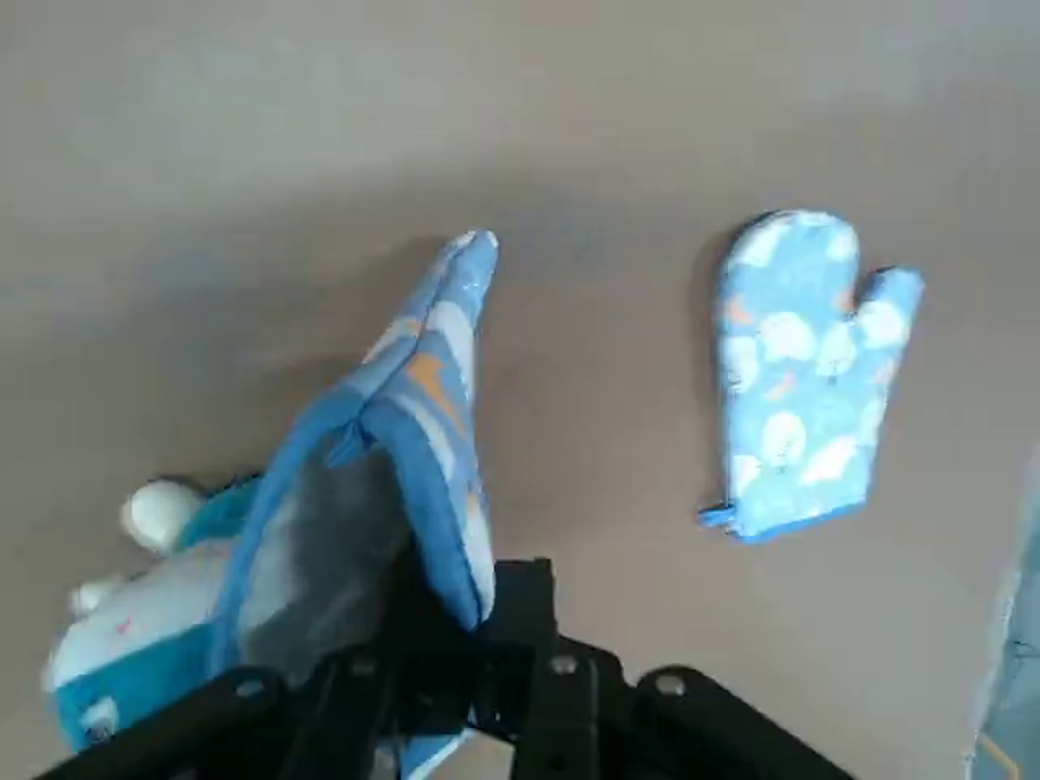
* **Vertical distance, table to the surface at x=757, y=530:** 1.9cm.
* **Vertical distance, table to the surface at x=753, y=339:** 2.2cm.
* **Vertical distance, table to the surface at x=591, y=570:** 0.0cm.
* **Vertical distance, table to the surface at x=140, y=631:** 15.3cm.
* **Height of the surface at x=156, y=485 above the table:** 1.5cm.
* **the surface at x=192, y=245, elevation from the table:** 0.0cm.
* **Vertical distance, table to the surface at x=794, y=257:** 2.2cm.
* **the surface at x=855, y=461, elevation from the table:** 1.7cm.
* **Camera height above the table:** 38.9cm.
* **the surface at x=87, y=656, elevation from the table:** 15.0cm.
